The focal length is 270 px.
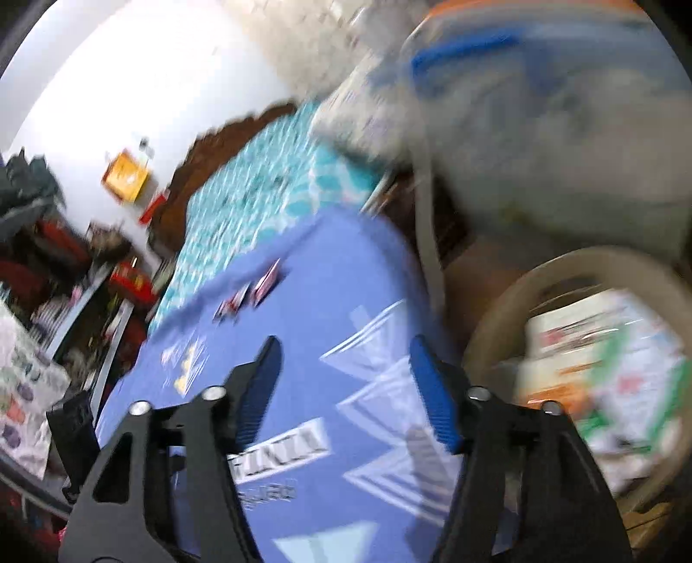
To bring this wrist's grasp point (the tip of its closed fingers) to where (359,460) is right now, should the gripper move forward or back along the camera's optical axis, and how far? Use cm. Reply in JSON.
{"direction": "forward", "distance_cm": 2.7}

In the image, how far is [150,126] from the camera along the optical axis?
1549mm

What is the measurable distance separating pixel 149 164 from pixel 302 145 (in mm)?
1527

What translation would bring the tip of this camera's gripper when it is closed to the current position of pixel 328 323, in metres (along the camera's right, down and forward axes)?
(-0.019, 0.012, 0.151)

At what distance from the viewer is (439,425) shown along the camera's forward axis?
75mm

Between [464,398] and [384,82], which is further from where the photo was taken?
[384,82]

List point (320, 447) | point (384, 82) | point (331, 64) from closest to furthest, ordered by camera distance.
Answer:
point (320, 447), point (384, 82), point (331, 64)

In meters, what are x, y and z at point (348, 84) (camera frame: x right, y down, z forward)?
(0.006, -0.444, 0.496)

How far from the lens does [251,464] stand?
19.3 centimetres

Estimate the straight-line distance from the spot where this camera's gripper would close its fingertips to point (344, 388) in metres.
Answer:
0.098

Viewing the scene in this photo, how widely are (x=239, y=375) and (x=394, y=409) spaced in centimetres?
12.9

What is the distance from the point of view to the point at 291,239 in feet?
1.571

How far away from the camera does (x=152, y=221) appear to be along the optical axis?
1859 millimetres

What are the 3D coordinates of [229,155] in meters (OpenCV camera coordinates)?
(-0.986, -1.033, 1.924)

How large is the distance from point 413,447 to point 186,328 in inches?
23.21

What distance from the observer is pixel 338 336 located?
0.260 metres

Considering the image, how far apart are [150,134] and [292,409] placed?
252.1 cm

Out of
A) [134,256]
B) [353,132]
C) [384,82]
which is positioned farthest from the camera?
[134,256]

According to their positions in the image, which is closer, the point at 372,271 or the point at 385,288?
the point at 385,288

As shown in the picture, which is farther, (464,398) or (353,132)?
(353,132)

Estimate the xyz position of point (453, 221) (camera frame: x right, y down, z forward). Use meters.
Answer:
(0.234, -0.123, 0.536)

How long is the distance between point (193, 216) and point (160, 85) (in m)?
1.325

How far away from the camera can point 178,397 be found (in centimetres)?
35.0

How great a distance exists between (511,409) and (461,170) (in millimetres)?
399

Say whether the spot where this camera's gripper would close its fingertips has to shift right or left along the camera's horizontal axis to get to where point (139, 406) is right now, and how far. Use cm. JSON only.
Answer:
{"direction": "left", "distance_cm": 6.7}

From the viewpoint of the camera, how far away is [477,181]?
1.181 feet

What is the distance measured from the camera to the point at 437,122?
32.2cm
